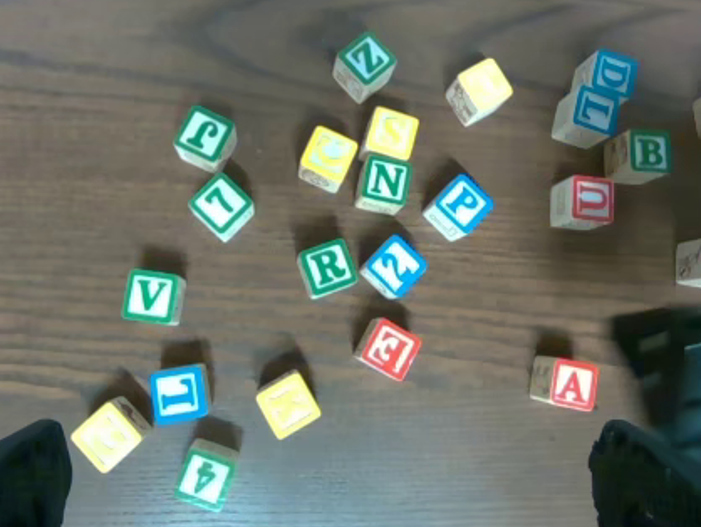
[request] Suppose the yellow cube @ (285, 401) gets packed so it sits right over the yellow-faced cube @ (114, 428). In the photo, does the yellow cube @ (285, 401) move right or left?
a: left b: right
[reply] a: left
[request] So that the arms' paths don't cross, which object should the right-hand arm in the image handle, the yellow-faced cube @ (114, 428) or the yellow cube @ (285, 401)?
a: the yellow-faced cube b: the yellow cube
[reply] b: the yellow cube
